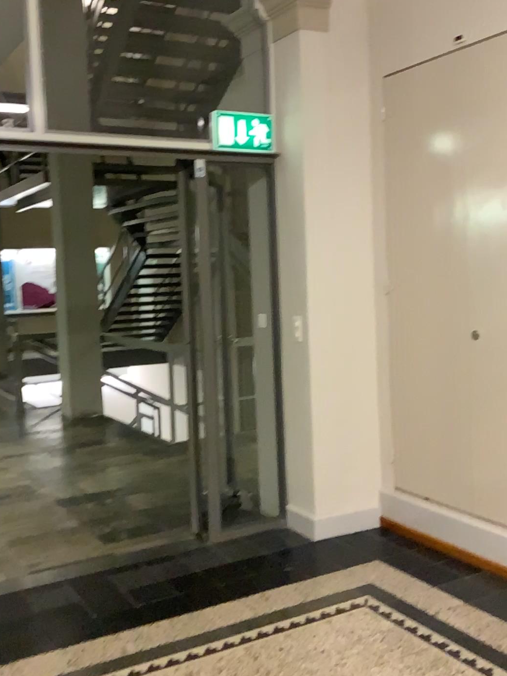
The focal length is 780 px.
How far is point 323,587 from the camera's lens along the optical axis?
144 inches

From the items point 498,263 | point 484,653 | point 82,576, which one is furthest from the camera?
point 82,576

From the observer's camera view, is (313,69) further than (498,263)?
Yes

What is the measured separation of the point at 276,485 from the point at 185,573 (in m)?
0.97

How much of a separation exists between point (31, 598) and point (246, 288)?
6.78ft

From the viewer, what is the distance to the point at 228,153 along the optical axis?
4166 millimetres

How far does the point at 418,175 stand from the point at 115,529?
2.65 m

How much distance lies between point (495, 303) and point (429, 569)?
52.6 inches

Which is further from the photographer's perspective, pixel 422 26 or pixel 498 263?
pixel 422 26

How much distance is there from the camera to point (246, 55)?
4524 mm

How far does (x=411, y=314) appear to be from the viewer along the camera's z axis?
13.6ft

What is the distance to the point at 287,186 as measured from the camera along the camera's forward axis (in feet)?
13.8

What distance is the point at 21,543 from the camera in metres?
4.38

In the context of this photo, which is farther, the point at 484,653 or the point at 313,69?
the point at 313,69

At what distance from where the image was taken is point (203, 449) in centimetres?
434

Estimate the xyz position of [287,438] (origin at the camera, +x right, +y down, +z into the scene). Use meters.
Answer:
(0.19, 0.57, 4.46)

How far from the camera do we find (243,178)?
183 inches

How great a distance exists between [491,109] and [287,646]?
250 cm

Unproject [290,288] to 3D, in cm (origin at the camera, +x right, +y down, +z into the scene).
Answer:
(21, -27, 425)

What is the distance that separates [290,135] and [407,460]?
188 cm

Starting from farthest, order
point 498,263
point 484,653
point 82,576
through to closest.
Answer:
point 82,576 > point 498,263 > point 484,653

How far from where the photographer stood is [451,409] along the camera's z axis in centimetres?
394

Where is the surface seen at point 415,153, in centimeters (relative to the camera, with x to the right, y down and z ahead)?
(84, -96, 402)
